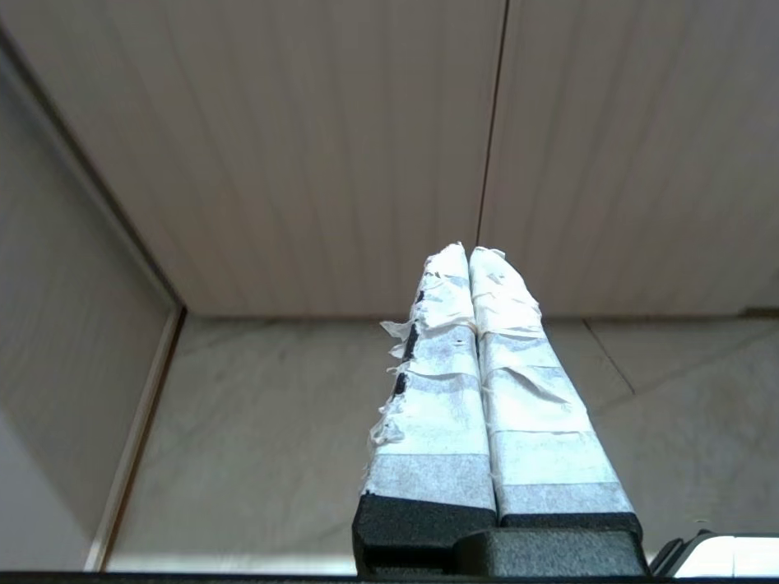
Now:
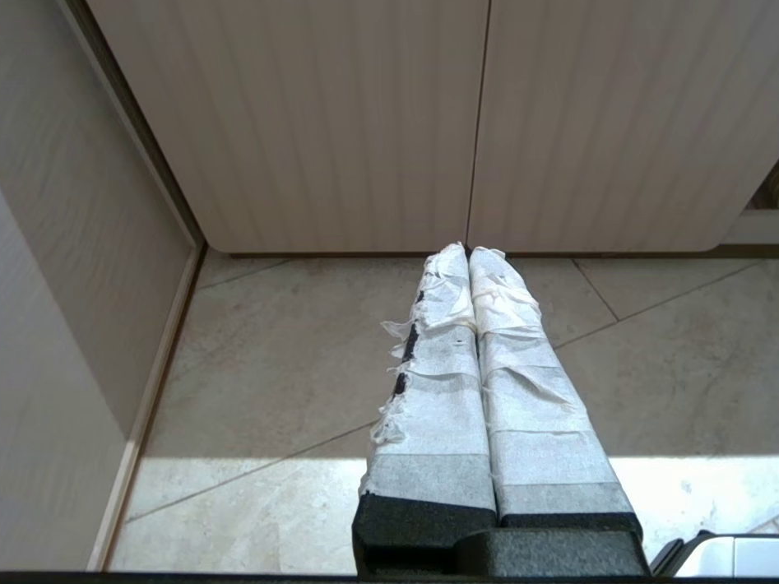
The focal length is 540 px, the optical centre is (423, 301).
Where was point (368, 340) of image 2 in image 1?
[360, 418]
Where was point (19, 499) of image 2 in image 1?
out of view
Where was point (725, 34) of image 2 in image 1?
[768, 106]
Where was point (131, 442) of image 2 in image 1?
[97, 541]
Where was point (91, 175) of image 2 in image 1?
[46, 257]
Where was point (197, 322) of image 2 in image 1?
[174, 394]
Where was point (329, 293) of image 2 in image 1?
[319, 360]
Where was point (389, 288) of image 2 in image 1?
[385, 354]
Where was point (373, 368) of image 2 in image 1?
[367, 449]
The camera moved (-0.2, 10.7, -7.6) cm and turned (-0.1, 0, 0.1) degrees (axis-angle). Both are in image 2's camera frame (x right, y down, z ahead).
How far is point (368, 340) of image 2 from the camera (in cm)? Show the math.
In image 1: (360, 418)
Lens distortion: small
With the camera's turn undone = (360, 418) rotated by (0.1, 0, -0.1) degrees = (360, 417)
Disparity in y = 417 - 340 = 77 px
Pixels from centre = 417 - 301 = 116 px
Depth = (focal length × move down - pixels from centre × move ahead) / disparity = (540 × 10.7 - 116 × (-7.6)) / 77 = (5778 - (-881.6)) / 77 = 6659.6 / 77 = 86.5 cm
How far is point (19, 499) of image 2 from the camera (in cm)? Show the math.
In image 1: out of view, so can't triangulate
Depth ≈ 55.1 cm
